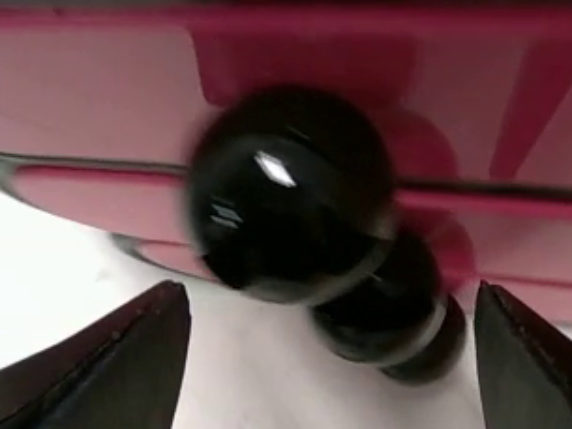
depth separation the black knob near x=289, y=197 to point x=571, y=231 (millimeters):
32
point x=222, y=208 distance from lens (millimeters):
99
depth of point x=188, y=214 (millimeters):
105
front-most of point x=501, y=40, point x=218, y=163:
point x=501, y=40
